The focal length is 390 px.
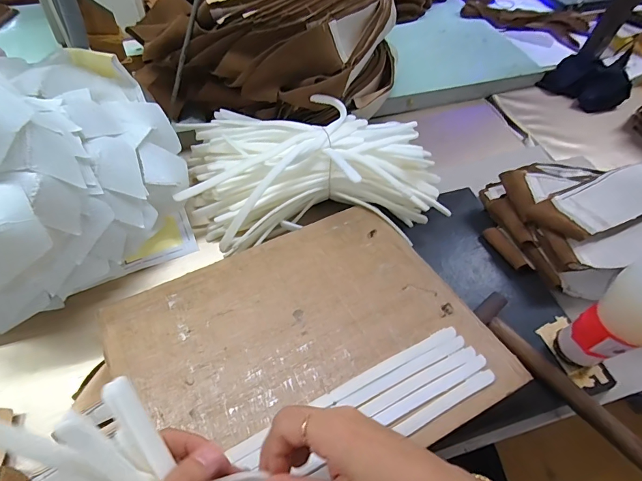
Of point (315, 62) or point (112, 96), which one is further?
point (315, 62)

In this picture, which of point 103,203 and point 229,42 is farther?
point 229,42

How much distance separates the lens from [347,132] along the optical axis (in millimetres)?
551

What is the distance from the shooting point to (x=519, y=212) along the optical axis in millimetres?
544

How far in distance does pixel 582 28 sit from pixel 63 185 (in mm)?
1083

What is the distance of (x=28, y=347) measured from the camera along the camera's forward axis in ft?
1.44

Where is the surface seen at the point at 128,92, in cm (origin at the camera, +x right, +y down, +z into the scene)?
(-25.2, -19.4, 48.4)

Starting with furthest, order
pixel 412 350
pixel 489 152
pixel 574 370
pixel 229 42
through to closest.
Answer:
pixel 489 152, pixel 229 42, pixel 574 370, pixel 412 350

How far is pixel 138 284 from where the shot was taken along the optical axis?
498 millimetres

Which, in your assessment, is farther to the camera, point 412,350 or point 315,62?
point 315,62

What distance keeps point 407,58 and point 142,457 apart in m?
0.95

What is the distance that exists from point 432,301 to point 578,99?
610 mm

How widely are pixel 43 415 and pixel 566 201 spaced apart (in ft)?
2.26

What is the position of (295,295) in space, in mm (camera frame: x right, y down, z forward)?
(-32, 65, 455)

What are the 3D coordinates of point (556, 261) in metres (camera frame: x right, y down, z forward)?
(0.292, 0.026, 0.517)

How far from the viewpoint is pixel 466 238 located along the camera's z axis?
57.2cm

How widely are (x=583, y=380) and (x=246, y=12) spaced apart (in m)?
0.61

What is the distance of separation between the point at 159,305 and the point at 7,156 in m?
0.21

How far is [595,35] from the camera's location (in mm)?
816

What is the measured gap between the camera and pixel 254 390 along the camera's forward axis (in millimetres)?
381

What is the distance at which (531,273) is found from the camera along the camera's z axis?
53.8 centimetres

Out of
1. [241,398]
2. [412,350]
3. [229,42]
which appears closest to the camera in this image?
[241,398]

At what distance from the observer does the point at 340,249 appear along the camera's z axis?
504 millimetres
